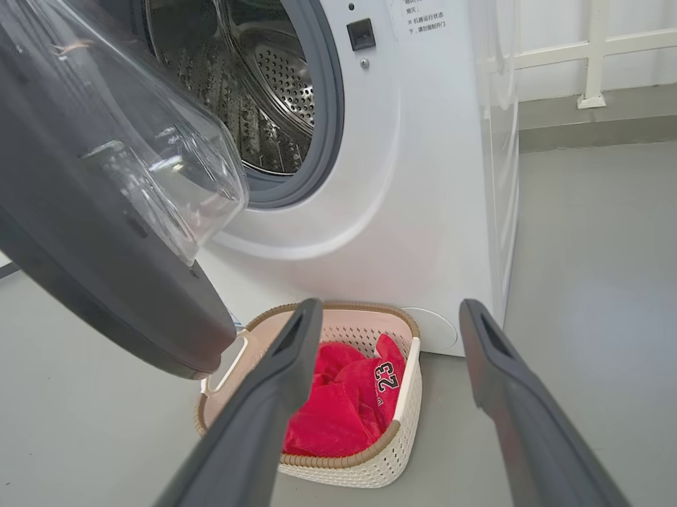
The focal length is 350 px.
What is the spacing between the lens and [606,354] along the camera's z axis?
41.8 cm

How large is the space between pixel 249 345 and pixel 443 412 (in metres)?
0.289

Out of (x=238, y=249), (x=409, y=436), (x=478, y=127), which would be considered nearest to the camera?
(x=478, y=127)

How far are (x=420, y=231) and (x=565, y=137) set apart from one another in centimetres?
76.2

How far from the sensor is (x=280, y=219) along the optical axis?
48.0 cm

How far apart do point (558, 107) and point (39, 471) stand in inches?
56.32

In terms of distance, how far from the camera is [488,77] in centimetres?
28.6

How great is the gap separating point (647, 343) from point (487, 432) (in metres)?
0.247

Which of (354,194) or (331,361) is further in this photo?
(331,361)

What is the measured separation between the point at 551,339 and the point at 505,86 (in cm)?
35.2

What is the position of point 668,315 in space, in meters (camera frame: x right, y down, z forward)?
(0.458, 0.088, 0.422)

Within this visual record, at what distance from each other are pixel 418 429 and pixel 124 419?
55.9 centimetres

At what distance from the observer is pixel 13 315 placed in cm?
121.8

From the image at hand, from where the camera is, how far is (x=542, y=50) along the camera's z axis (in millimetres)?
873

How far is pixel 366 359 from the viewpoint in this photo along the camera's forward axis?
0.464 meters

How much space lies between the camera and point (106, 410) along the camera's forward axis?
0.709 metres

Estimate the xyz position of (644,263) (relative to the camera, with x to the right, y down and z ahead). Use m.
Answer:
(0.497, 0.016, 0.502)

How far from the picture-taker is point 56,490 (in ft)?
1.968

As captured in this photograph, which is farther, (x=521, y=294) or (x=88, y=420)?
(x=88, y=420)

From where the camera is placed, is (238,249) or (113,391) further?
(113,391)

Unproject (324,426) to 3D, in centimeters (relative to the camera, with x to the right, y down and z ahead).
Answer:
(-1.6, 18.6, 37.2)

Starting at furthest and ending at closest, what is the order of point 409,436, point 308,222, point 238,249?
point 238,249 > point 308,222 > point 409,436

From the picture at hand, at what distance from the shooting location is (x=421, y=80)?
0.271 metres
